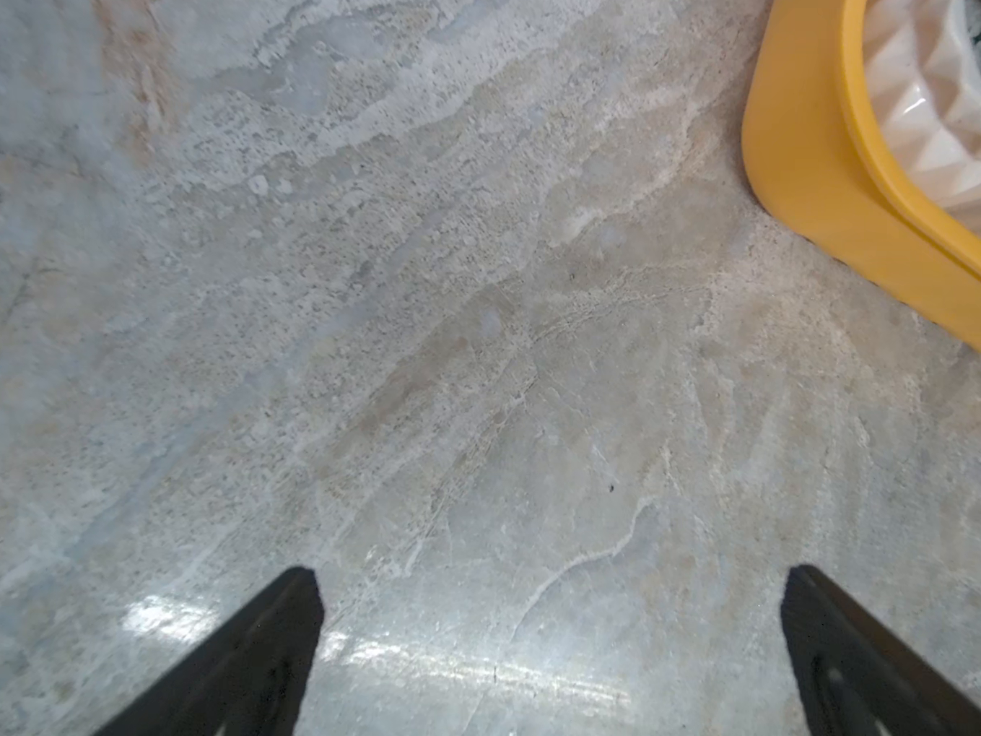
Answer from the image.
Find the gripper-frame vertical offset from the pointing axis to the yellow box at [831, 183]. Up by 0.048 meters.
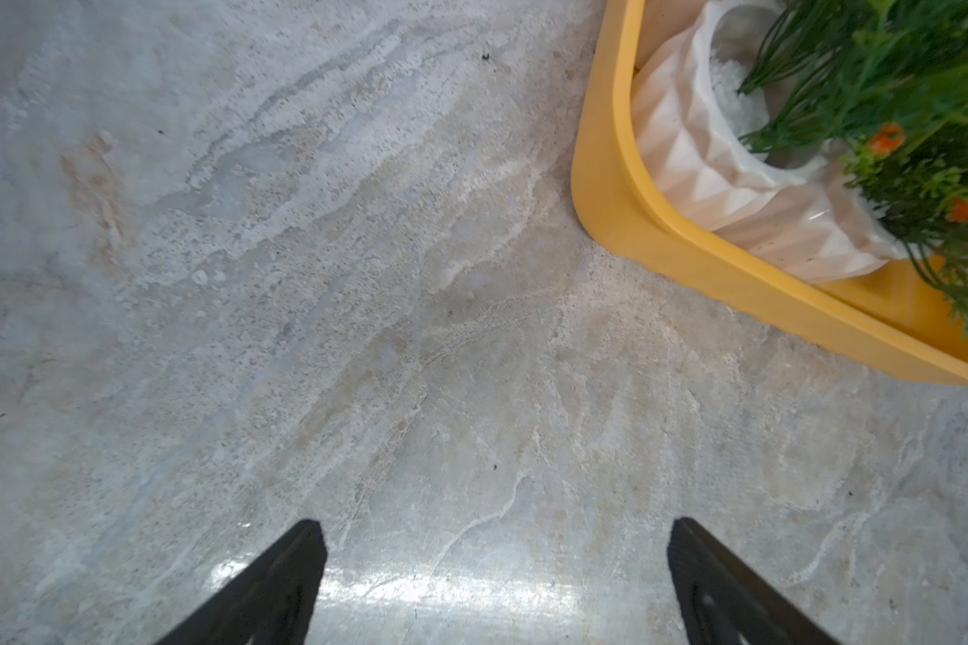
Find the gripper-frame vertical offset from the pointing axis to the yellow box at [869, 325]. Up by 0.010 meters.
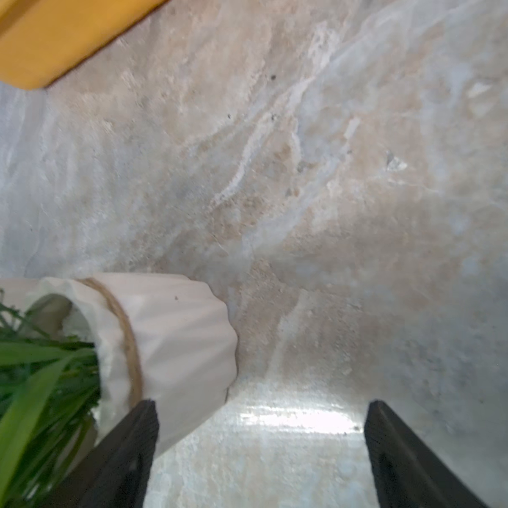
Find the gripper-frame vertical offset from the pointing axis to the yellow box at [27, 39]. Up by 0.132 meters.
